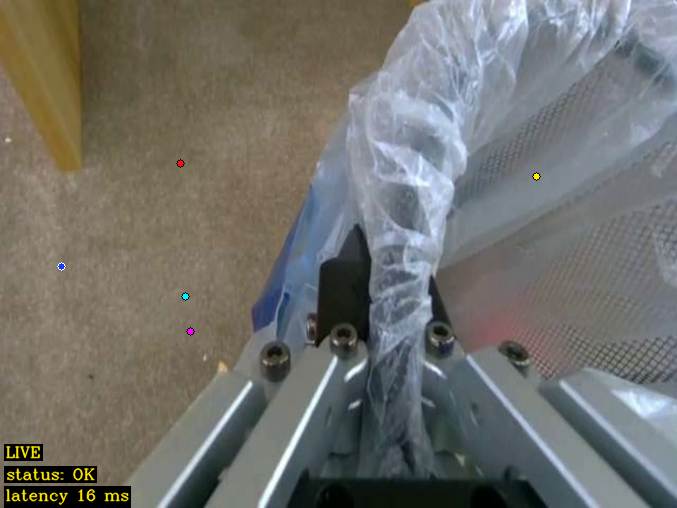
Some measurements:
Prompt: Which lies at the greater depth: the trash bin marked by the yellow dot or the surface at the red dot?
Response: surface at the red dot

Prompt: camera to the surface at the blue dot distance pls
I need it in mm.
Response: 386

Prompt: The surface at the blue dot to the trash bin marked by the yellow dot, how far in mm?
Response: 469

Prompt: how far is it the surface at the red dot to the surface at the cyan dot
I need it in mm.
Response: 148

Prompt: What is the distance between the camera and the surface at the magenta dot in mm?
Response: 398

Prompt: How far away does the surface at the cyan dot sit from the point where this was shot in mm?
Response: 411

